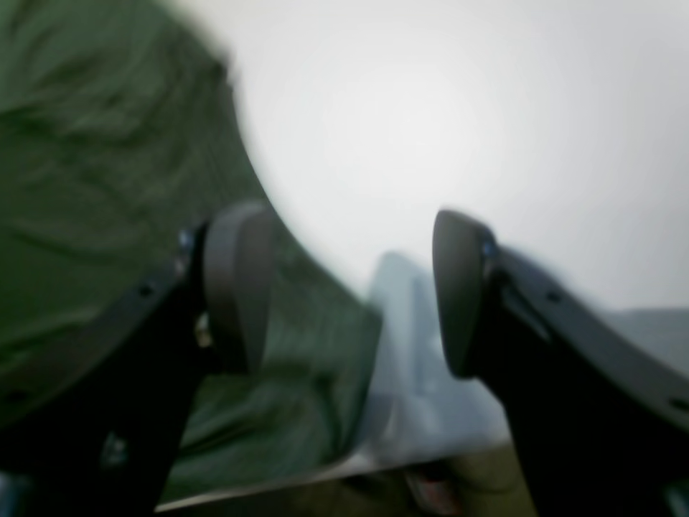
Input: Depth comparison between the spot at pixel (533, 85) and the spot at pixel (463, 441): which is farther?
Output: The spot at pixel (463, 441).
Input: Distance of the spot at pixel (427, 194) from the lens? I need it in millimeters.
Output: 162 millimetres.
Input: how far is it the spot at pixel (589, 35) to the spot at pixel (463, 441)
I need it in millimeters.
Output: 163 millimetres.
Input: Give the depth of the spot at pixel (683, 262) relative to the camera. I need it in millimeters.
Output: 130 millimetres.
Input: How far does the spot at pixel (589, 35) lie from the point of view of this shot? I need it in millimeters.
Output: 134 millimetres.
